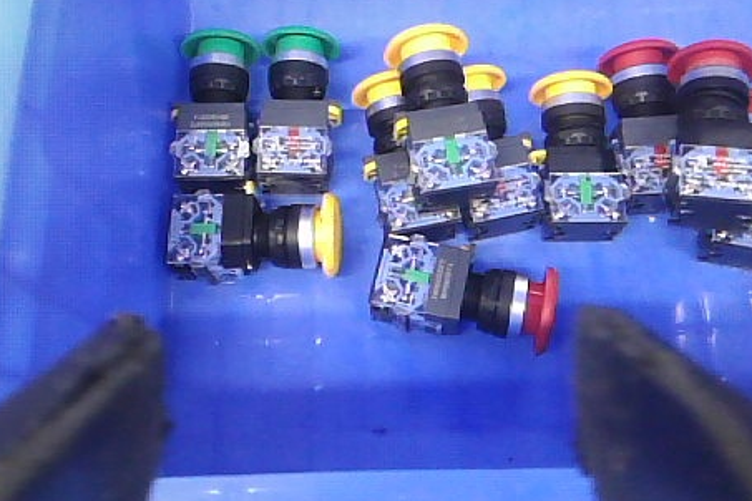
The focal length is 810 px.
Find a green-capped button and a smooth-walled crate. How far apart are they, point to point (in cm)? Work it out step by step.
Green-capped button: at (214, 40), depth ~ 39.4 cm
Smooth-walled crate: at (468, 457), depth ~ 34.4 cm
Difference in the image plane ~ 21.8 cm
Depth difference = 39.4 - 34.4 = 5.0 cm
Straight-line distance = sqrt(difference in the image plane**2 + depth difference**2) = sqrt(21.8**2 + 5.0**2) = 22.4 cm
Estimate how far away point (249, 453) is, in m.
0.35
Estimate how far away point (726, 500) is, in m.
0.08
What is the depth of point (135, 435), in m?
0.10
